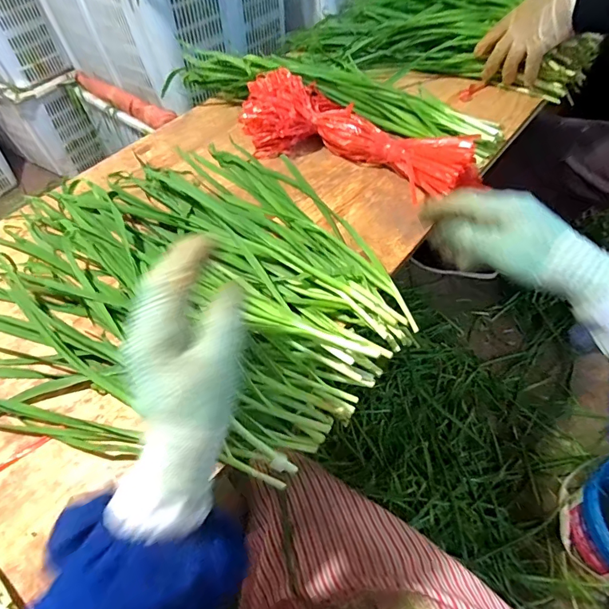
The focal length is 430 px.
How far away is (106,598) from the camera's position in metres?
0.21

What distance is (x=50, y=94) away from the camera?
1.33 metres

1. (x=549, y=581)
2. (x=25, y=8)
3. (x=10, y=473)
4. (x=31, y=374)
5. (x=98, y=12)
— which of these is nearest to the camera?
(x=10, y=473)

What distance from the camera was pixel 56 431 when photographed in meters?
0.36

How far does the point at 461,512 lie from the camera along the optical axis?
79.7 cm

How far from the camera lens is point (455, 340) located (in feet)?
3.55

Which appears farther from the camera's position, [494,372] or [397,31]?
[494,372]

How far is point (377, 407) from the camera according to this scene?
37.27 inches

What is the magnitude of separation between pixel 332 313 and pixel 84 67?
124.0cm

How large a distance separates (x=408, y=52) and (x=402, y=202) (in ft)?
1.11

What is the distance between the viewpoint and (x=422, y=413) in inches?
37.15

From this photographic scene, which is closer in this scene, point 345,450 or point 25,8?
point 345,450

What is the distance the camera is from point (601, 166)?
0.72m

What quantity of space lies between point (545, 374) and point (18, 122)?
1733 mm

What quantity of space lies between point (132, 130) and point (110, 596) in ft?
4.07

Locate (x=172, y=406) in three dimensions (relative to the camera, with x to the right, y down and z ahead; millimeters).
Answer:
(-73, 56, 237)

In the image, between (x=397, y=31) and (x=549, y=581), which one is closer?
(x=397, y=31)

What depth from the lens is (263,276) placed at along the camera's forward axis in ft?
1.38

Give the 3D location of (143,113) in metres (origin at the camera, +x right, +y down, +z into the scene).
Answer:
(-0.408, -0.487, 1.093)

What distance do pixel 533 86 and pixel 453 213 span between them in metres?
0.42

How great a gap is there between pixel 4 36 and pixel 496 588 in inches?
68.47

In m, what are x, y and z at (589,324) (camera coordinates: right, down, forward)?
(0.218, 0.015, 0.329)

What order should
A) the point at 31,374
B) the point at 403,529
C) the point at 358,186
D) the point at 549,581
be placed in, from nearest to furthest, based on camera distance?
the point at 31,374 < the point at 403,529 < the point at 358,186 < the point at 549,581
